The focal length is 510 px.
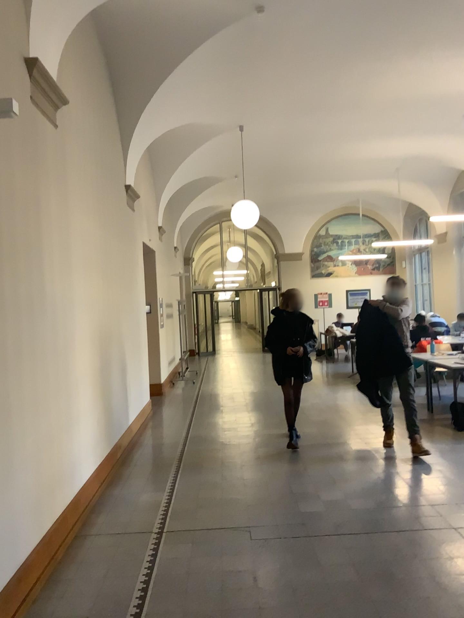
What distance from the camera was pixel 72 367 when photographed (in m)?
3.94

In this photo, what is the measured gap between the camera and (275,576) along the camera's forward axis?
299 centimetres

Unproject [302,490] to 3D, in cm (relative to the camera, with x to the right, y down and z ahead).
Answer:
(60, 159, 434)

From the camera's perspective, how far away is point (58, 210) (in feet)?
12.3

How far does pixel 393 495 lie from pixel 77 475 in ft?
8.23

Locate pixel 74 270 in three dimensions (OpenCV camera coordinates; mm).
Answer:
(-1252, -256, 4125)

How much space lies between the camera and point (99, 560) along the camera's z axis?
10.8 ft

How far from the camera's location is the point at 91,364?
15.0 ft

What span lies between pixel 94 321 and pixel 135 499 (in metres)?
1.61

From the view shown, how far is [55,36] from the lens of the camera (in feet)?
11.8

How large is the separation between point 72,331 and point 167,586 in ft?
6.41

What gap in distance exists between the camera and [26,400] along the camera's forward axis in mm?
2996

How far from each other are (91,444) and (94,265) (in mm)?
1618

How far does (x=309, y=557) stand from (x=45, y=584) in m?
1.59

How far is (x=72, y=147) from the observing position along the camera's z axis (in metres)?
4.30

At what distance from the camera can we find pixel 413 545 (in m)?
3.30

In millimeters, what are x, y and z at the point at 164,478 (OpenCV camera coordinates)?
(-619, 1634, 4777)
